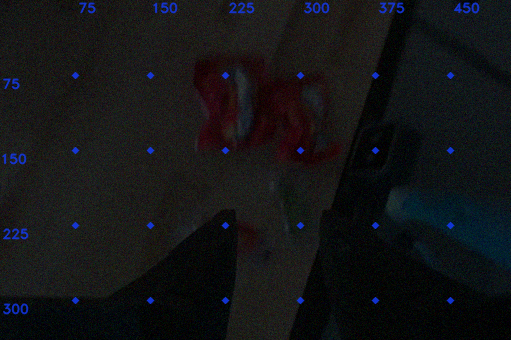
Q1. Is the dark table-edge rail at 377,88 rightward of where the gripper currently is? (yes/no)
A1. yes

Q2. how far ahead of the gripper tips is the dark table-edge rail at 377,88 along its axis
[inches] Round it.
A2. 9

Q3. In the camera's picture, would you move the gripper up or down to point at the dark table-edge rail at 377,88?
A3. up

